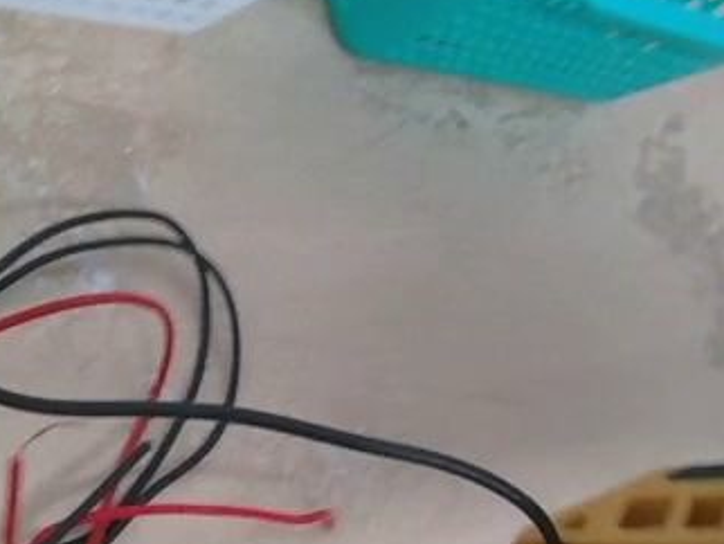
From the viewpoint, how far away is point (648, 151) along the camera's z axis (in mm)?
542

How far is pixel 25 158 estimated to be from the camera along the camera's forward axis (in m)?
0.286

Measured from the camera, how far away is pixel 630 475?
417mm

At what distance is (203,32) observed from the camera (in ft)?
1.171

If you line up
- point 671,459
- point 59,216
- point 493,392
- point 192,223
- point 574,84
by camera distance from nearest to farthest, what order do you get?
point 59,216, point 192,223, point 493,392, point 671,459, point 574,84

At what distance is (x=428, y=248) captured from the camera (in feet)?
1.282

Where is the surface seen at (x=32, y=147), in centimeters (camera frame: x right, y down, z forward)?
(-11.0, -4.2, 28.9)

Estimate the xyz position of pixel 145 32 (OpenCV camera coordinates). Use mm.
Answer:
(-83, -91, 339)

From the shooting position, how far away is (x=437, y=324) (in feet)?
1.232

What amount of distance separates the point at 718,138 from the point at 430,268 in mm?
310

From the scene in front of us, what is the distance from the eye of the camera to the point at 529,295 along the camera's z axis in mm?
421

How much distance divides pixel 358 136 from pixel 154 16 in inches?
4.20

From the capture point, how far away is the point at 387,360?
13.78 inches

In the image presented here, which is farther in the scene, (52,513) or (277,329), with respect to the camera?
(277,329)

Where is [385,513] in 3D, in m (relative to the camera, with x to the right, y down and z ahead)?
(0.009, 0.089, 0.320)

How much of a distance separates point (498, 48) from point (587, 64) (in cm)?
5.9

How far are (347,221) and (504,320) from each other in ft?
0.297

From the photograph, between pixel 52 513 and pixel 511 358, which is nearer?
pixel 52 513

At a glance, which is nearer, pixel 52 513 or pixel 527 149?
pixel 52 513

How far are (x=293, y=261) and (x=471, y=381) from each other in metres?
0.095

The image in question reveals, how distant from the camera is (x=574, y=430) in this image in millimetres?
404

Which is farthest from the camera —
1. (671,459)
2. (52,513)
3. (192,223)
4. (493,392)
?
(671,459)

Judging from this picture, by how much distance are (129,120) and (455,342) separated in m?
0.162
